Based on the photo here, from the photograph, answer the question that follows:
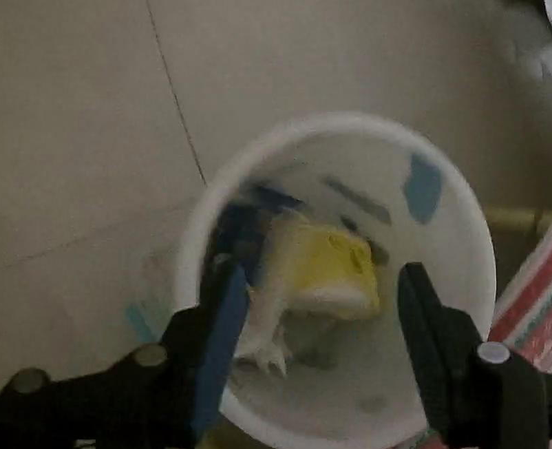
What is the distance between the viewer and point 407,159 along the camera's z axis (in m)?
0.23

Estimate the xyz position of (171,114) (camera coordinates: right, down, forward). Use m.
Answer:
(-0.128, -0.129, 0.488)

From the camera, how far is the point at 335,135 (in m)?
0.22

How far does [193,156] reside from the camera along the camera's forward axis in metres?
0.49

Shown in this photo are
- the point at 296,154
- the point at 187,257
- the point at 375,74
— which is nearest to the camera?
the point at 187,257

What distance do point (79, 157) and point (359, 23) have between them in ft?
1.46

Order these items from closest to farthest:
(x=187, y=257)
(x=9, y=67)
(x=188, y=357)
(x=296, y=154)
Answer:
(x=188, y=357) < (x=187, y=257) < (x=296, y=154) < (x=9, y=67)

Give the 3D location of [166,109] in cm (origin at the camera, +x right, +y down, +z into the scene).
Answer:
(-13.4, -13.5, 48.8)

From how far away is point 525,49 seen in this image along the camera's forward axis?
0.69 meters

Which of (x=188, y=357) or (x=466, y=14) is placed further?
(x=466, y=14)

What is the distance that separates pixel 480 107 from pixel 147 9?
54.5cm

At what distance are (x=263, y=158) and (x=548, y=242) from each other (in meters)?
0.21

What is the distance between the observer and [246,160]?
0.19 m

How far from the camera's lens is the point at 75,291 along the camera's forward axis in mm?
433

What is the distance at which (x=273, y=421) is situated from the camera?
0.19m

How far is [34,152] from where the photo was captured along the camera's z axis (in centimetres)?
43.8

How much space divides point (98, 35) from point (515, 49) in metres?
0.74

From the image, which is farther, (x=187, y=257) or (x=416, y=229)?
(x=416, y=229)

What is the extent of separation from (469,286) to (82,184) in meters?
0.41

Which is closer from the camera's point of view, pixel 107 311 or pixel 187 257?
pixel 187 257

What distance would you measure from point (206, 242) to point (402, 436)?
0.473ft

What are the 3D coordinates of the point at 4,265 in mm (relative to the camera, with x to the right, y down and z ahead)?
(-315, 56, 415)

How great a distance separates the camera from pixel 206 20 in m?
0.52
